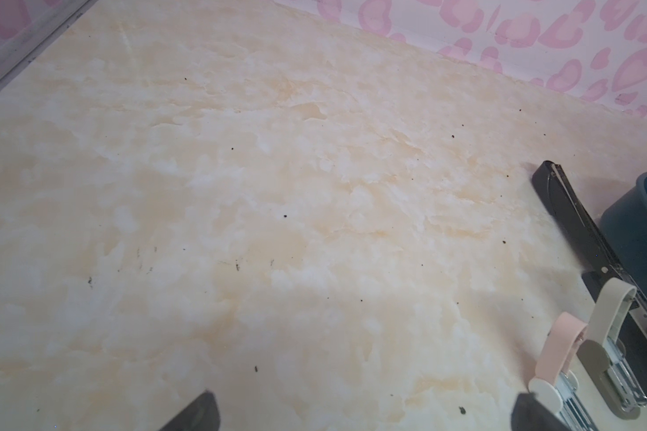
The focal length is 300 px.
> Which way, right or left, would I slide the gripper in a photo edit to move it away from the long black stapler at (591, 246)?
left
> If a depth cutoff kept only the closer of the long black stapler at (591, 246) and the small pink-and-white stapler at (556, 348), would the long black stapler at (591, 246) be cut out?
yes
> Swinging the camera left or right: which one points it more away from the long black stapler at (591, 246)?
left
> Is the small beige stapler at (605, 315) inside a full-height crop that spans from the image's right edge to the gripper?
yes
